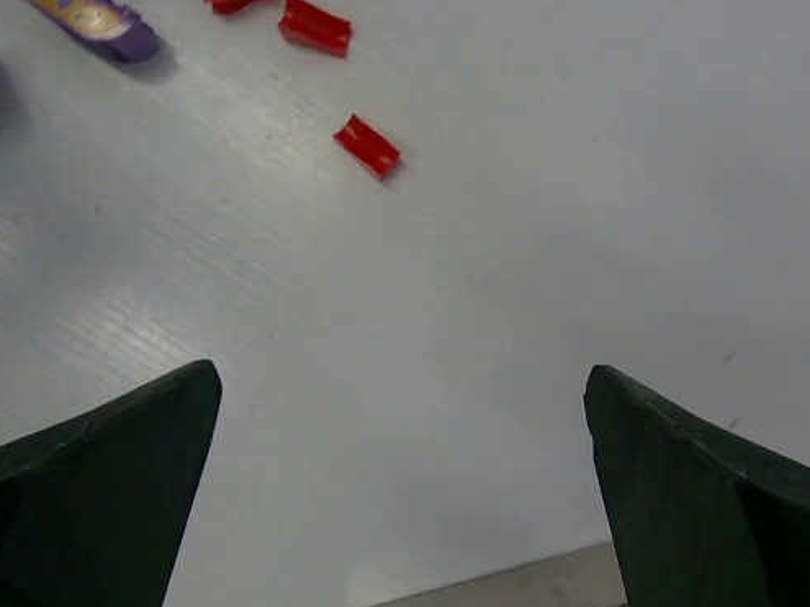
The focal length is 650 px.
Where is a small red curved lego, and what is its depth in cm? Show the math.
Pixel: (305, 25)
Opposite edges: (284, 17), (350, 37)
Apparent span = √((350 − 284)² + (37 − 17)²) = 69 px
Real span ≈ 3.3 cm
Depth = focal length × real span / apparent span = 650 × 3.3 / 69 = 31.1 cm
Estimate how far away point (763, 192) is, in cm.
33.3
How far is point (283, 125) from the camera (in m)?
0.323
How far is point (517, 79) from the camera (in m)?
0.327
